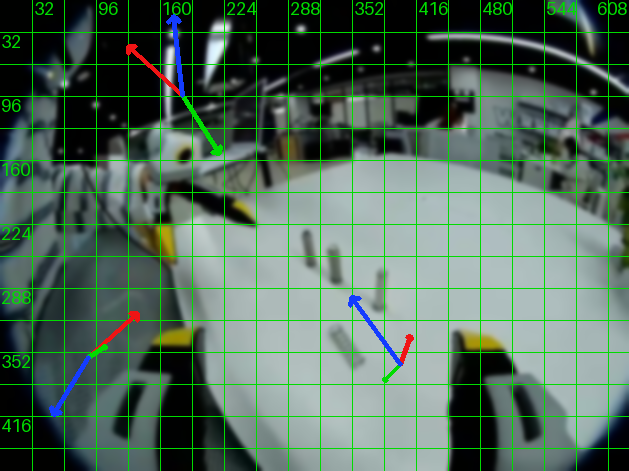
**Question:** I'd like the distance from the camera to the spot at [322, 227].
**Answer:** It's about 442 mm away.

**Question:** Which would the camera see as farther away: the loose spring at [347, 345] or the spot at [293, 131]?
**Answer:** The spot at [293, 131] sits farther back.

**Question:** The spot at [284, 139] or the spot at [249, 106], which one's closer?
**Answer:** Should be the spot at [249, 106].

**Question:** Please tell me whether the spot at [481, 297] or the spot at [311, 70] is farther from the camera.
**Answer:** The spot at [311, 70] is further.

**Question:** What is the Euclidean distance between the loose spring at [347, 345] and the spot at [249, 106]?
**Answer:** My estimate is 798 mm.

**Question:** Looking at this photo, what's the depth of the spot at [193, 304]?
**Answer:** I'd say 285 mm.

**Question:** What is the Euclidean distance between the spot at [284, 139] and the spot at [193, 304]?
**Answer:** They're about 5258 mm apart.

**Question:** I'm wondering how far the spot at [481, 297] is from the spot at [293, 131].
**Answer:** 5546 mm

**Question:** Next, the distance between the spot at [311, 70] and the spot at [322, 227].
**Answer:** It comes to 6208 mm.

